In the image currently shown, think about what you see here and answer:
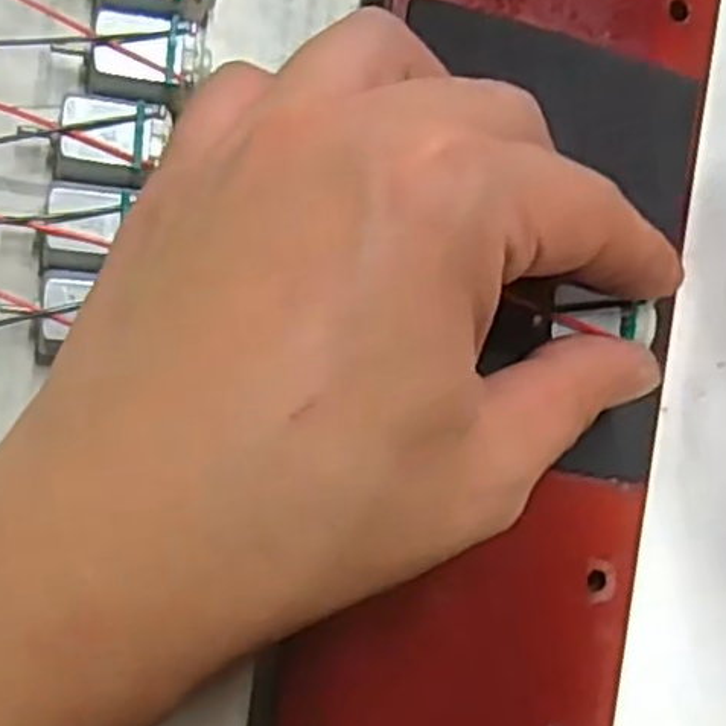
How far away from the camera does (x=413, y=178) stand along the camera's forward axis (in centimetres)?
14.0

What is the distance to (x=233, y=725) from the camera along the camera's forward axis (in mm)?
220

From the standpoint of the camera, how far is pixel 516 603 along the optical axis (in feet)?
0.716

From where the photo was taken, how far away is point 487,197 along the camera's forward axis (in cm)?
14.4

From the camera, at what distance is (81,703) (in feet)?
0.421

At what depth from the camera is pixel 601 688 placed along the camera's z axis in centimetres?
22.6

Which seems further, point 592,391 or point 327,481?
point 592,391

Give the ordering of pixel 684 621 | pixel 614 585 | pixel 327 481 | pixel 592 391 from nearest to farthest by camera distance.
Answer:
pixel 327 481, pixel 592 391, pixel 614 585, pixel 684 621

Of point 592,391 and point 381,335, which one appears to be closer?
point 381,335

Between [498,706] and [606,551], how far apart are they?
0.150 ft

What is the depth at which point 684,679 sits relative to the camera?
26.3cm

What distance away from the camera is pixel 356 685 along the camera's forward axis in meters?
0.205

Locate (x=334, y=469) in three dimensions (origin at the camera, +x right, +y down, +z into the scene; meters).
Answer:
(-0.005, 0.016, 0.138)

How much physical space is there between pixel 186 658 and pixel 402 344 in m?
0.058

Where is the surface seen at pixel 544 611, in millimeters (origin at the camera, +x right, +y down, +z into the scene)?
(42, 59, 220)

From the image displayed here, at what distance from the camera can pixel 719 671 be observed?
0.872ft

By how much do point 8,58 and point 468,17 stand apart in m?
0.107

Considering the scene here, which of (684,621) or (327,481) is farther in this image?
(684,621)

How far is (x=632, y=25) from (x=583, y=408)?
0.102m

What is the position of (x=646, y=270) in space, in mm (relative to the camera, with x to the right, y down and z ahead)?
(55, -18, 192)

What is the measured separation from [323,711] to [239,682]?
0.030 m

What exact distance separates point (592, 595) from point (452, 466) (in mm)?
93

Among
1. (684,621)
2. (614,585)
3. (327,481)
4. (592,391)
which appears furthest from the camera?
(684,621)
